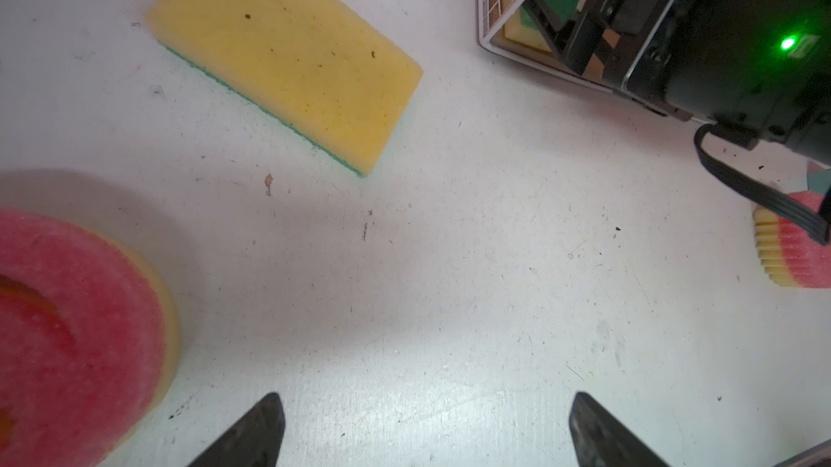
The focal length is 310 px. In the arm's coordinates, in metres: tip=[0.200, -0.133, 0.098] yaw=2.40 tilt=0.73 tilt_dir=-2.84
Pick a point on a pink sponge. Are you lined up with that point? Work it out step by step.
Pink sponge: pixel (78, 310)
Where the gripper would land if it went straight down: (362, 355)
Error right in the image ≈ -0.106 m
Error up in the image ≈ 0.028 m
Image right, in the arm's axes = (cos(yaw), sin(yaw)) = (cos(2.40), sin(2.40)) = (-0.737, 0.675)
Image up, in the arm's axes = (-sin(yaw), cos(yaw)) = (-0.675, -0.737)
Move = error right × image right + error up × image up = -0.106 × (-0.737, 0.675) + 0.028 × (-0.675, -0.737) = (0.059, -0.092) m
Target = tip + move = (0.200, -0.133) + (0.059, -0.092) = (0.259, -0.225) m
Length of the move = √(0.059² + (-0.092)²) = 0.109 m
Lined up (within 0.02 m)? 0.109 ≥ 0.02, so no
